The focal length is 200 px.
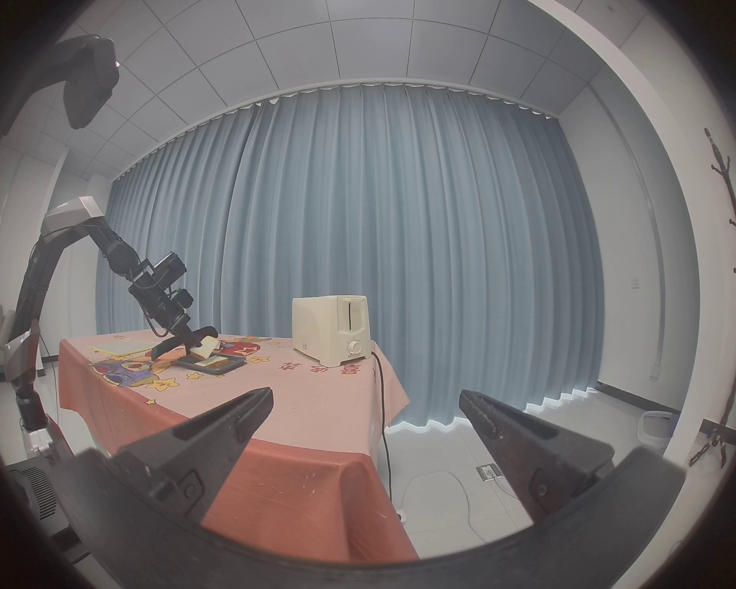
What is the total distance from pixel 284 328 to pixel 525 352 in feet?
5.475

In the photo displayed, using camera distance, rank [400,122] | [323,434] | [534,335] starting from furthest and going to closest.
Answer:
[400,122] → [534,335] → [323,434]

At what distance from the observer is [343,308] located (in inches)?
17.85

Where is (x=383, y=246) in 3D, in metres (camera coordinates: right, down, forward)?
(0.092, -0.305, 1.257)

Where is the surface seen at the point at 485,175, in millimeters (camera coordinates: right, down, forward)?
(860, -881, 1219)

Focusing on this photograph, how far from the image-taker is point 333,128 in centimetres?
130.7

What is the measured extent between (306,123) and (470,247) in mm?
1634

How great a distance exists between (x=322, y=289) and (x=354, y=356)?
0.850 m

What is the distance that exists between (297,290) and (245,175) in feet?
3.466

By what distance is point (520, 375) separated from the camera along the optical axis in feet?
3.820

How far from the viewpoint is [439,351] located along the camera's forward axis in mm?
1231

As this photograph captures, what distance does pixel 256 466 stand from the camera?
5.94 inches

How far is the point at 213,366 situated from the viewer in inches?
14.40

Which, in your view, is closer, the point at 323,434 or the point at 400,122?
the point at 323,434

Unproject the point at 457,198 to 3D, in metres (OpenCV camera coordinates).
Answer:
(0.602, -0.655, 1.229)

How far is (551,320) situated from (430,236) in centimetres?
109.1

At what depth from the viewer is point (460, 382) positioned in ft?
3.938

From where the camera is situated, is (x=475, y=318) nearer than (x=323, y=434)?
No

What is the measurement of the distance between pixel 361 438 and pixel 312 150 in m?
1.727

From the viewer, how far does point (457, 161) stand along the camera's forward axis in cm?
123.4

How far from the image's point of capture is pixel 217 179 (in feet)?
4.339

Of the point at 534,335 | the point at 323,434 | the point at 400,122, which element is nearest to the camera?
the point at 323,434

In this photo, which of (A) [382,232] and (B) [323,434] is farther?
(A) [382,232]
